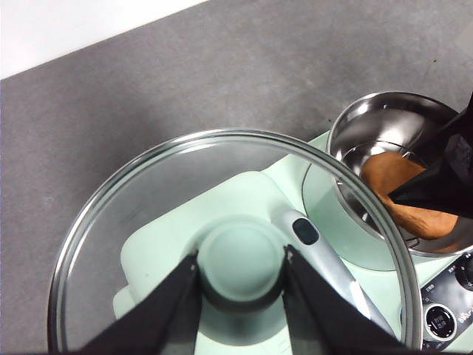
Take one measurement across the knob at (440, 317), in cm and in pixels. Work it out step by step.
Actual span ≈ 3.2 cm
Opposite edges: (440, 304), (440, 341)
Apparent span = 341 - 304 = 37 px
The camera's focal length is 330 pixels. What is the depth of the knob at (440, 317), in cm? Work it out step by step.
Depth = focal length · actual span / apparent span = 330 · 3.2 / 37 = 28.5 cm
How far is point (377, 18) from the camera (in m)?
0.56
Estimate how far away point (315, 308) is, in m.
0.08
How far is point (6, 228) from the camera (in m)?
0.38
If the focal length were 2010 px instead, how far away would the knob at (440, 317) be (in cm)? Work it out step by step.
Depth = focal length · actual span / apparent span = 2010 · 3.2 / 37 = 173.8 cm
